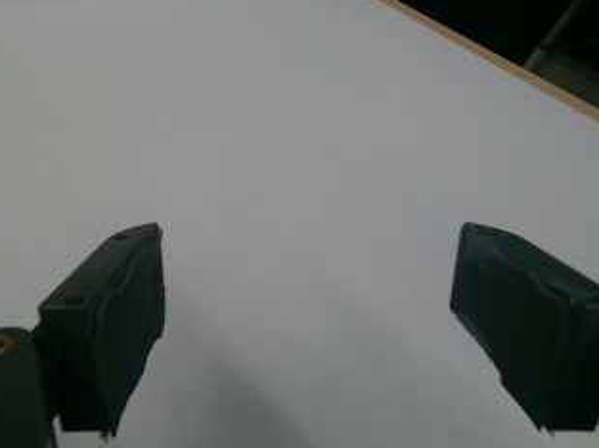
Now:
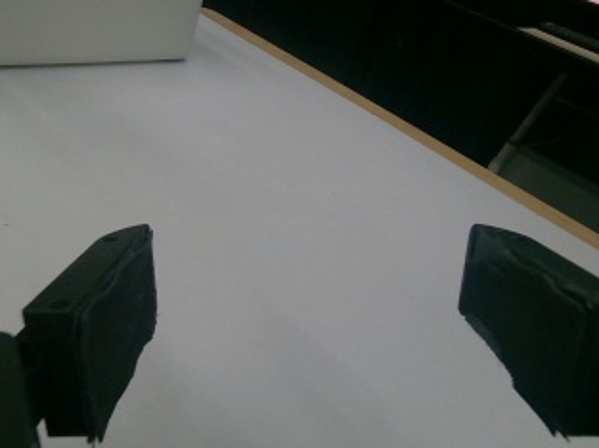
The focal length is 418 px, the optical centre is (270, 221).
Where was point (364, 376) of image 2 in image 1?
[379, 280]
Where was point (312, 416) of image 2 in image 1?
[322, 322]
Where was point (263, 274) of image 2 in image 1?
[264, 176]
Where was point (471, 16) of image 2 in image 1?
out of view
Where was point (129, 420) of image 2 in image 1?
hidden
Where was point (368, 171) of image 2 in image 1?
[384, 66]
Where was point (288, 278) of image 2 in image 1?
[293, 180]
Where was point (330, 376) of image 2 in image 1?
[341, 281]
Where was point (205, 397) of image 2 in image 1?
[201, 305]
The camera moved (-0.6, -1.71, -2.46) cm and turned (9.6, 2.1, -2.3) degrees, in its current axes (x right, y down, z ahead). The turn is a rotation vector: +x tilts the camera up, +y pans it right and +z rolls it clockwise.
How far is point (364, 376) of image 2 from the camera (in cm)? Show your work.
In image 1: (379, 280)
Lens distortion: small
With the camera's turn undone = (379, 280) rotated by (-9.6, -2.1, 2.3) degrees = (363, 357)
Parallax in y = 357 - 376 = -19 px
Pixels from centre = 357 - 221 = 136 px
Depth = (focal length * move down - pixels from centre * move ahead) / parallax = (418 * (-1.71) - 136 * (-2.46)) / (-19) = (-714.78 - (-334.56)) / (-19) = -380.22 / (-19) = 20.0 cm
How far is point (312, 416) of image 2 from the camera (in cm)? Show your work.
In image 1: (322, 322)
Lens distortion: small
With the camera's turn undone = (322, 322) rotated by (-9.6, -2.1, 2.3) degrees = (303, 401)
Parallax in y = 401 - 416 = -15 px
Pixels from centre = 401 - 221 = 180 px
Depth = (focal length * move down - pixels from centre * move ahead) / parallax = (418 * (-1.71) - 180 * (-2.46)) / (-15) = (-714.78 - (-442.8)) / (-15) = -271.98 / (-15) = 18.1 cm
